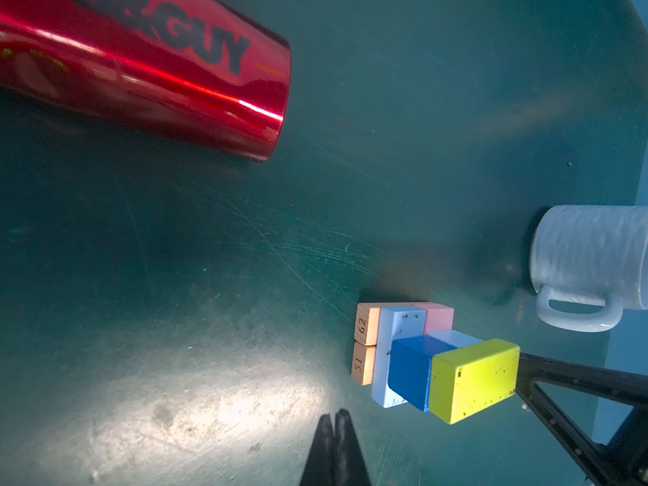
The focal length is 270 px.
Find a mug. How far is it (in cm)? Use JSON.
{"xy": [600, 248], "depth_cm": 25.0}
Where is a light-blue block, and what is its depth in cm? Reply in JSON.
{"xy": [402, 320], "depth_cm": 17.5}
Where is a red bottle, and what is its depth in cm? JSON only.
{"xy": [169, 66], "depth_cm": 8.5}
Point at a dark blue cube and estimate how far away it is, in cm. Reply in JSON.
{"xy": [413, 351], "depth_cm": 15.8}
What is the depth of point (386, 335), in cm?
17.6
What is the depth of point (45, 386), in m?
0.113
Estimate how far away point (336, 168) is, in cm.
16.8
